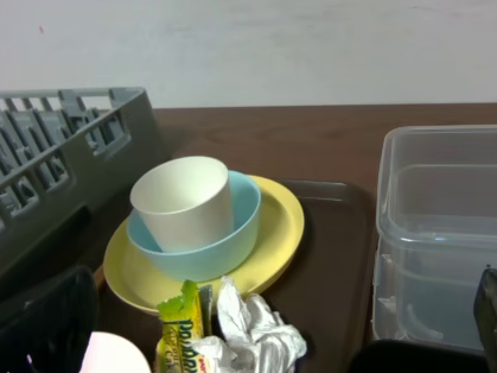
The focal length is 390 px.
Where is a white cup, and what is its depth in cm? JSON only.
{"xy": [180, 197], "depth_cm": 32.1}
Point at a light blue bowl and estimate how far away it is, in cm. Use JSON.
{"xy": [202, 264], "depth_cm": 30.4}
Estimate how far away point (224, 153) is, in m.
0.53
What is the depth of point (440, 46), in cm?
52.4
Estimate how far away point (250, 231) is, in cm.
31.8
